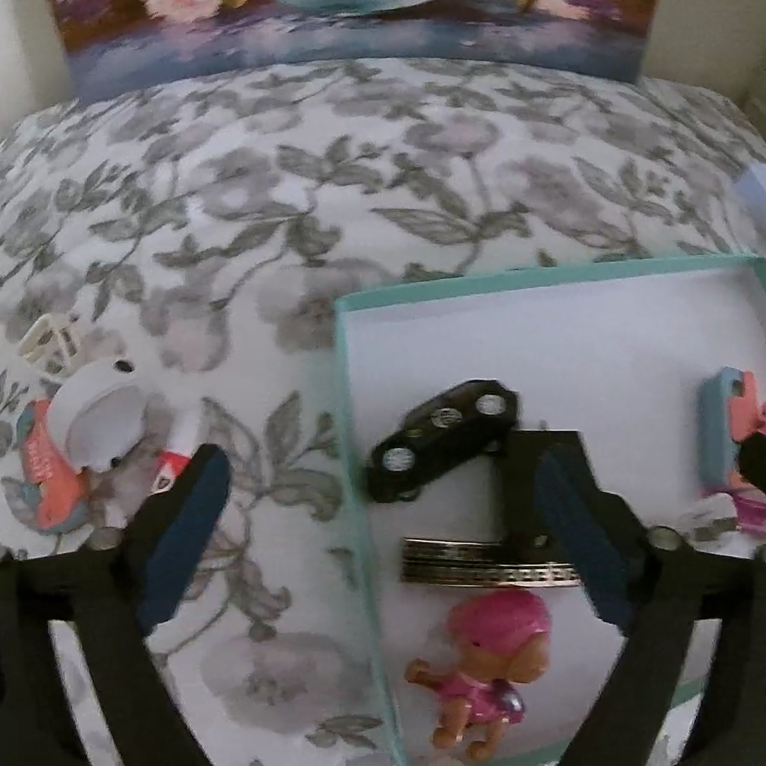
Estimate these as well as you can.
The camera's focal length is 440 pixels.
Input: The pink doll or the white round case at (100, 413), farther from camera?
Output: the white round case
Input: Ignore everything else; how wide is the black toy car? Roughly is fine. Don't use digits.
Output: three centimetres
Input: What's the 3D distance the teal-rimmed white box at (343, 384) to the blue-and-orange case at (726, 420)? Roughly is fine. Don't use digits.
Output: twenty centimetres
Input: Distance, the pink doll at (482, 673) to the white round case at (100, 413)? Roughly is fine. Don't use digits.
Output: twenty centimetres
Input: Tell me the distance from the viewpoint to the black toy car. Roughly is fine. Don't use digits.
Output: seventeen centimetres
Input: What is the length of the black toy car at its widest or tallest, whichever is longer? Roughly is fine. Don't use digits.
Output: seven centimetres
